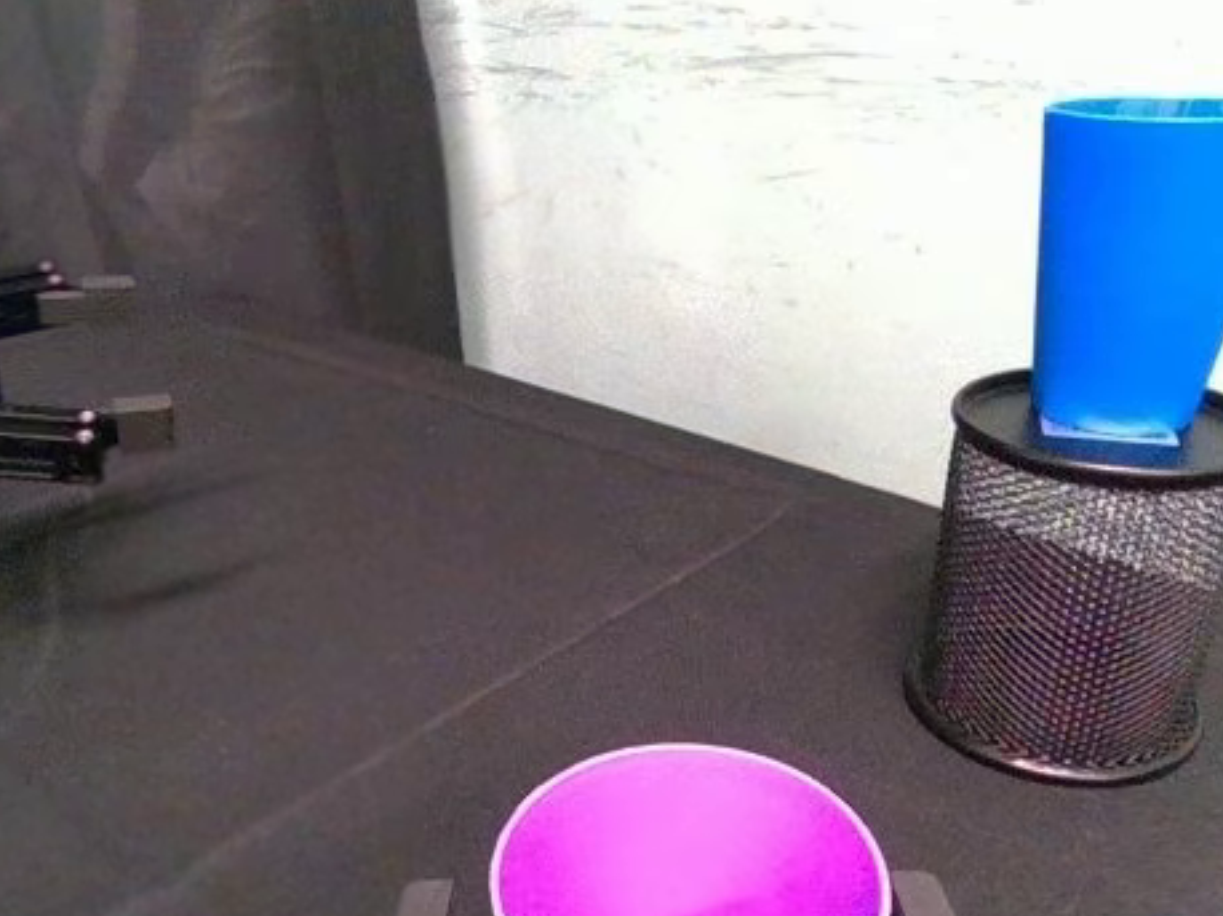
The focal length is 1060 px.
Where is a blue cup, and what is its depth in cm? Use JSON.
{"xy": [1162, 190], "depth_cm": 25.2}
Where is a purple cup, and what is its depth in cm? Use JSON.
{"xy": [687, 893], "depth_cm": 20.8}
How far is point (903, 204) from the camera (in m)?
0.710
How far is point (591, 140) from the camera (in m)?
0.896
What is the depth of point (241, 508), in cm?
49.0
